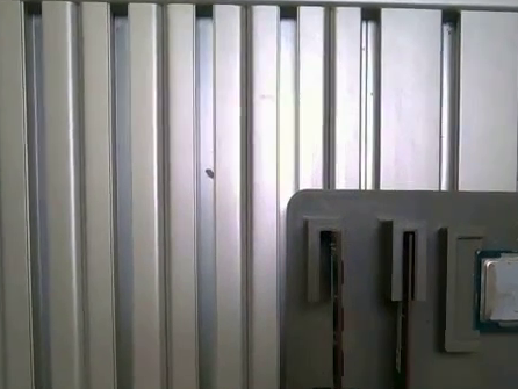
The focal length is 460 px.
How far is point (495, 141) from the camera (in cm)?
22.3
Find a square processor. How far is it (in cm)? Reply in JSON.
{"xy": [513, 279], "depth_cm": 20.7}
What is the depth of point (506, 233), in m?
0.216
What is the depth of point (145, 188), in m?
0.218
